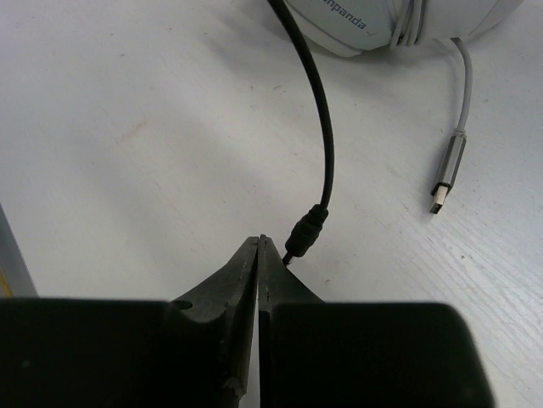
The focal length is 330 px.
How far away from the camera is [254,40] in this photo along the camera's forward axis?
268 mm

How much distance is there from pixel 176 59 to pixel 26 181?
5.73 inches

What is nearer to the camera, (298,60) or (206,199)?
(206,199)

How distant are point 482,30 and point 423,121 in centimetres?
7.6

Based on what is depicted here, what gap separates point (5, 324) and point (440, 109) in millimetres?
242

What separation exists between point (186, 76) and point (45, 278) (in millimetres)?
173

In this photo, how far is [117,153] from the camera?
234 mm

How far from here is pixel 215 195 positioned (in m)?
0.208

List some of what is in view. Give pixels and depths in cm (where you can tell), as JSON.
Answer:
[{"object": "thin dark cable", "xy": [325, 127]}, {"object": "USB plug", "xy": [447, 174], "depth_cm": 17.7}]

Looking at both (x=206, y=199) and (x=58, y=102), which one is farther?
(x=58, y=102)

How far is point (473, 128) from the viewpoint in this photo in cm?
20.6

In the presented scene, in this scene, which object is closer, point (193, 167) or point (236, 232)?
point (236, 232)

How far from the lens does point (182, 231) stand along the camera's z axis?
200mm

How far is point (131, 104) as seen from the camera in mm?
254

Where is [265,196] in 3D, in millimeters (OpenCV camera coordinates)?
(-4, -8, 204)

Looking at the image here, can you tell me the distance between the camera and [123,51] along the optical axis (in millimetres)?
284

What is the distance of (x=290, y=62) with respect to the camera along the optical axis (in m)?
0.252

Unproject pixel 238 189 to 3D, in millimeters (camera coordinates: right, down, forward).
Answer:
(-21, -12, 208)
